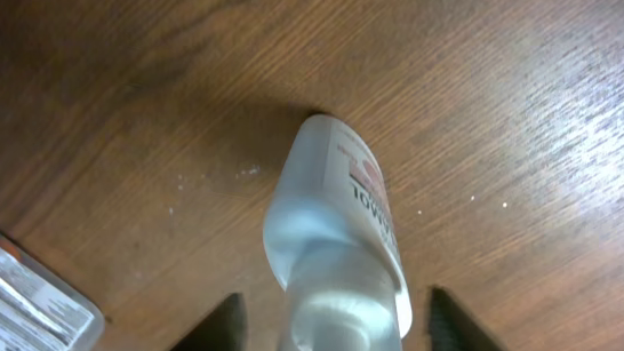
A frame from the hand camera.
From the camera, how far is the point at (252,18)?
6.7 in
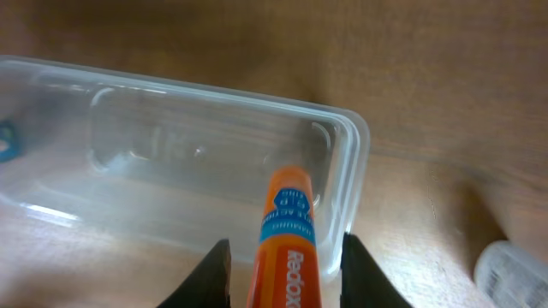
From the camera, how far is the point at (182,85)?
12.3 in
